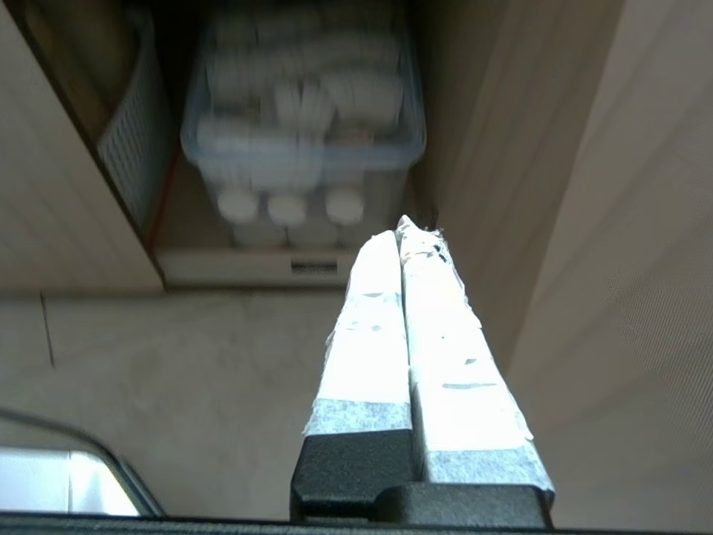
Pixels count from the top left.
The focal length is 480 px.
Query: Depth to the point at (16, 154), please. (in inches) Tell me briefly.
Result: Measured from the camera, the point at (16, 154) is 20in away.
Query: Estimate the distance from the camera to the point at (557, 313). (in inches) Tell me briefly.
Result: The point at (557, 313) appears at a camera distance of 14in.
Query: How far does the camera sit from the open door @ (684, 260)? (in inches) Answer in a sentence.
Result: The distance between the lens and the open door @ (684, 260) is 9in.
Query: Give the depth of the point at (203, 435) relative to the camera. (in inches) Answer in a sentence.
Result: Looking through the camera, the point at (203, 435) is about 27in away.
Query: The point at (285, 186) is how far from the camera? (in inches) Tell me briefly.
Result: The camera depth at the point at (285, 186) is 25in.
